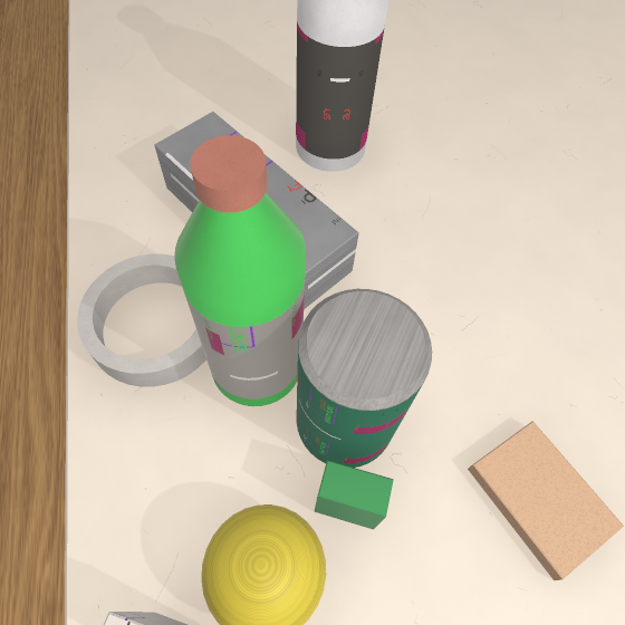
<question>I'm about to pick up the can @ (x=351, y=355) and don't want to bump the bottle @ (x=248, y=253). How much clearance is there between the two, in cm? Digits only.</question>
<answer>0.9</answer>
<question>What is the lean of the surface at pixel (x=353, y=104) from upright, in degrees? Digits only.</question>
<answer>0</answer>
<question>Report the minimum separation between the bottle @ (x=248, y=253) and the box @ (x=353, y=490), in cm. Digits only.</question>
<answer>6.1</answer>
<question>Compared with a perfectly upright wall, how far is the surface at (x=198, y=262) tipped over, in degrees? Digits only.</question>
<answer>26</answer>
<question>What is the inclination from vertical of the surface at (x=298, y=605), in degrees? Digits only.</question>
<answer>40</answer>
